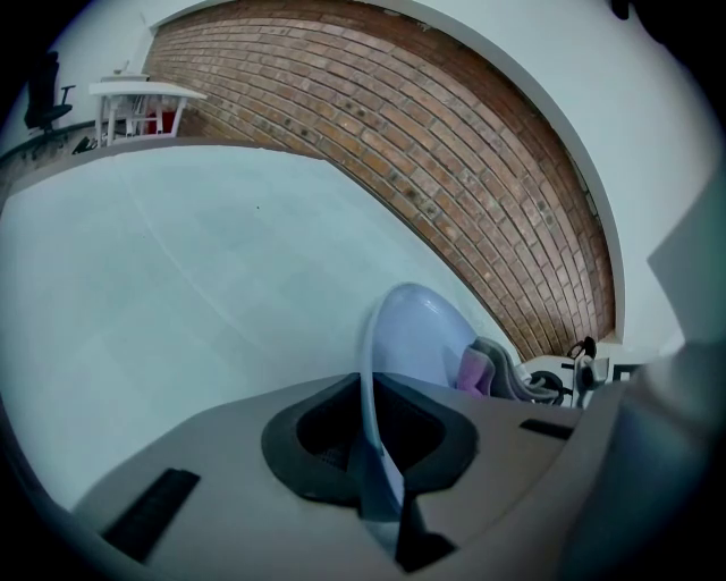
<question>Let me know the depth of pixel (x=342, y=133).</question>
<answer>Around 50.3 cm.</answer>
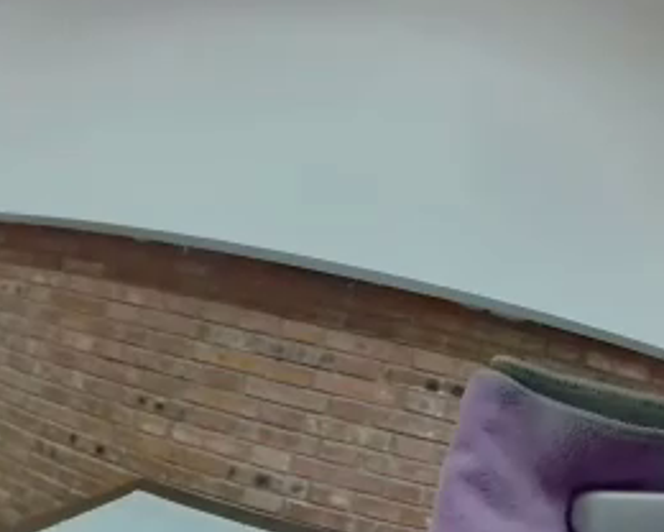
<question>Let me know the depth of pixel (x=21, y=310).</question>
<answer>Around 108.4 cm.</answer>
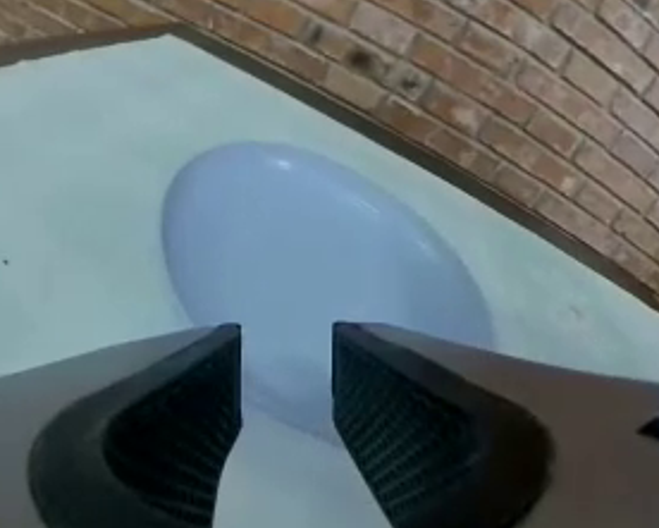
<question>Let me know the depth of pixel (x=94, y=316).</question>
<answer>Around 16.6 cm.</answer>
